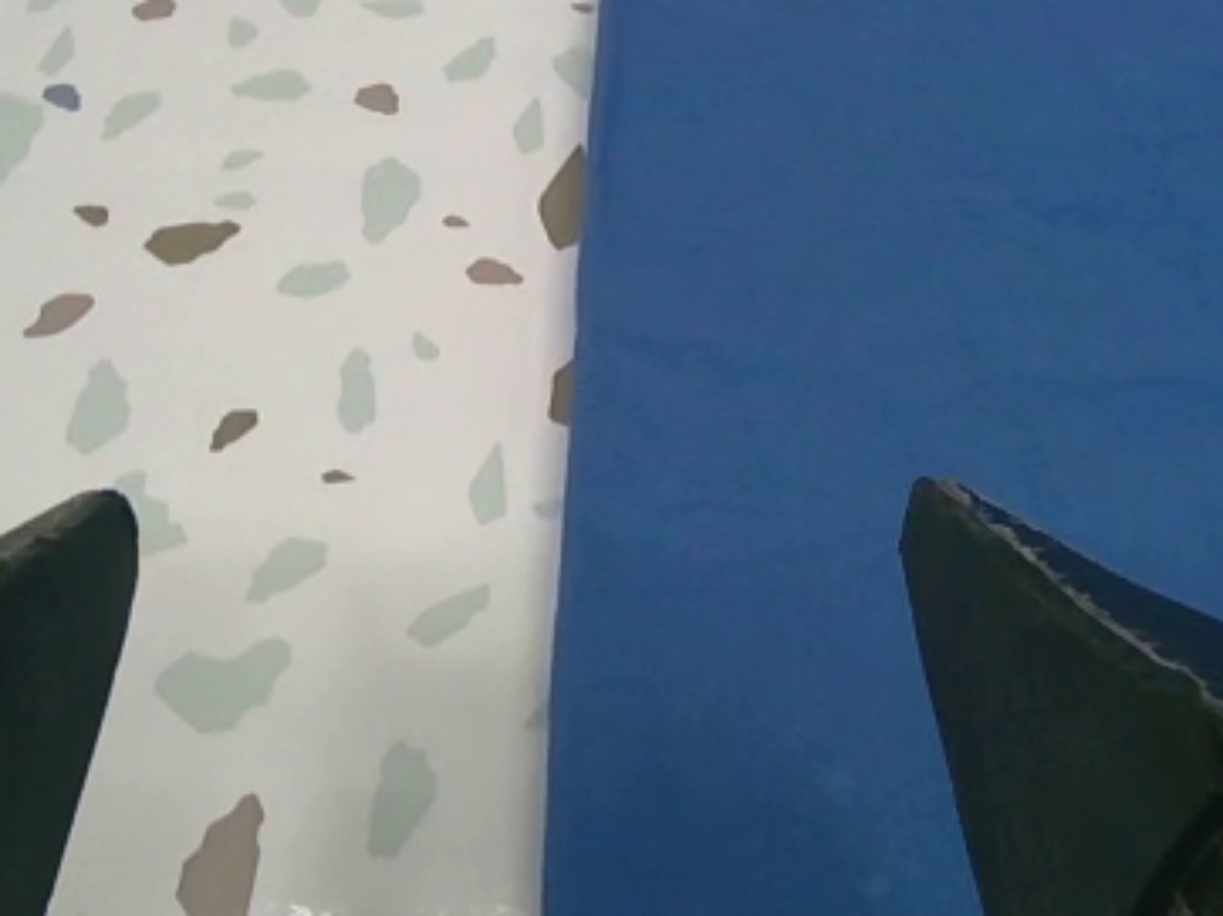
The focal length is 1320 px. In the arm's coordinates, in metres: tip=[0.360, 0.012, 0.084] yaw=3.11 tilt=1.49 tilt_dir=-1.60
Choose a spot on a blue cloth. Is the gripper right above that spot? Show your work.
Blue cloth: at (1126, 133)
Spot straight below the gripper: (579, 729)
Error right in the picture ≈ 0.111 m
Error up in the picture ≈ 0.117 m
Picture right, in the arm's axes = (cos(yaw), sin(yaw)) = (cos(3.11), sin(3.11)) = (-1.000, 0.032)
Picture up, in the arm's axes = (-sin(yaw), cos(yaw)) = (-0.032, -1.000)
Move = error right × picture right + error up × picture up = 0.111 × (-1.000, 0.032) + 0.117 × (-0.032, -1.000) = (-0.115, -0.113) m
Target = tip + move = (0.360, 0.012) + (-0.115, -0.113) = (0.245, -0.101) m
Length of the move = √((-0.115)² + (-0.113)²) = 0.161 m
Lined up (within 0.02 m)? 0.161 ≥ 0.02, so no
